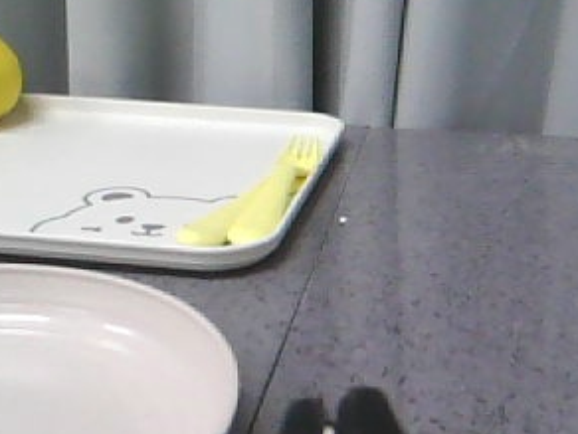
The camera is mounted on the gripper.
**Question:** Which is closer to where the photo was taken from, the point at (2, 159) or the point at (323, 292)?
**Answer:** point at (323, 292)

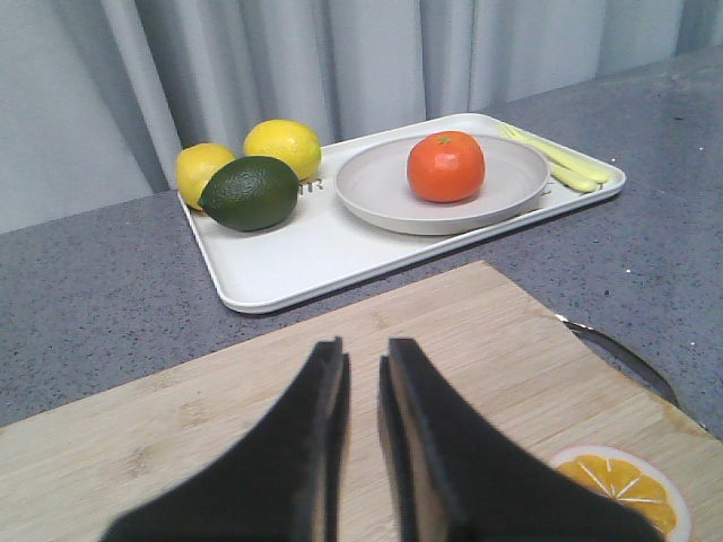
**Question:** Which is closer to where the photo was taken from, the point at (189, 110) or the point at (652, 381)?
**Answer:** point at (652, 381)

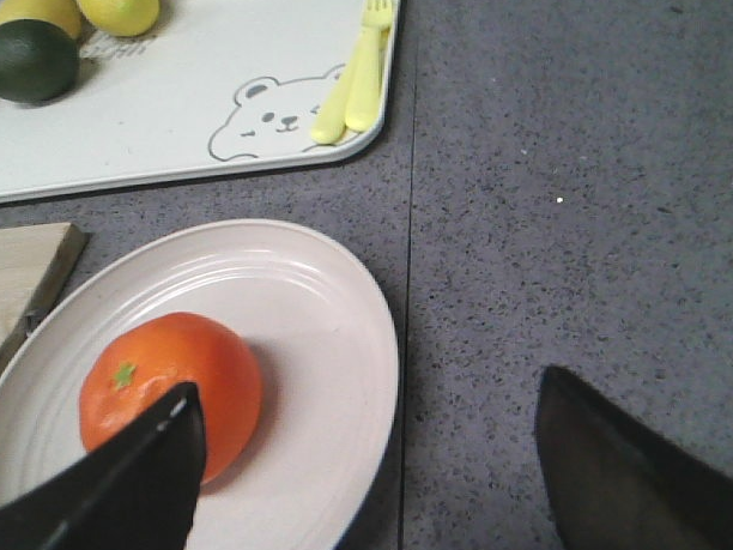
**Question:** Which is closer to where the photo was taken from, the point at (459, 149) or the point at (648, 284)?
**Answer:** point at (648, 284)

